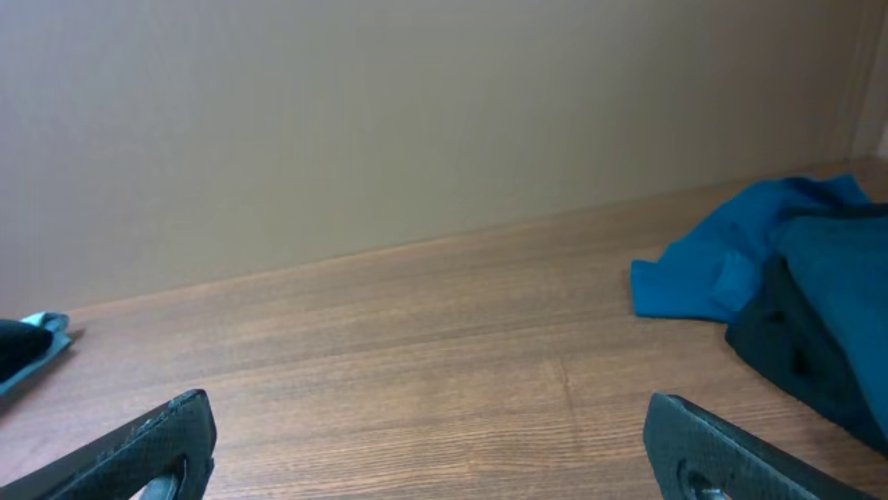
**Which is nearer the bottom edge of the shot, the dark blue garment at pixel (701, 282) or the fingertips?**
the fingertips

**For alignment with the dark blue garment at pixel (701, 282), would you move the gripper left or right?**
right

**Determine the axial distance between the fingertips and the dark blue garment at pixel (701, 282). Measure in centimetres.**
29

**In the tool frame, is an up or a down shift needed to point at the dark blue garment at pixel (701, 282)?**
down

